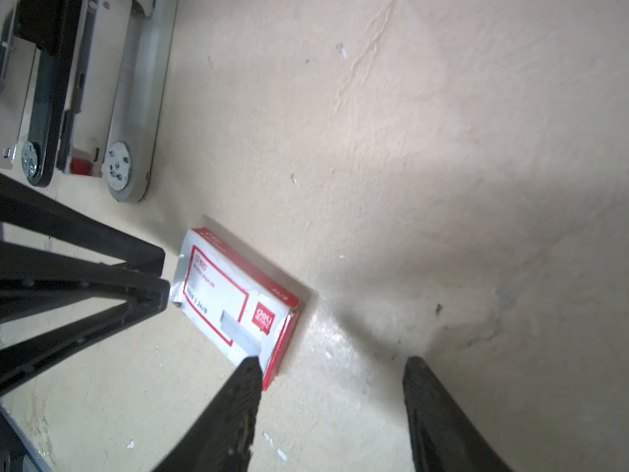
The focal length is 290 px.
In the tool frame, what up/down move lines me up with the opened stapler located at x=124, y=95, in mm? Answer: up 70 millimetres
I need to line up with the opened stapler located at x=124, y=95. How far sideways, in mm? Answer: left 121 millimetres
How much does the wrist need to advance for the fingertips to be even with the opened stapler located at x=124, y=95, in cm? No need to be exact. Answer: 12 centimetres
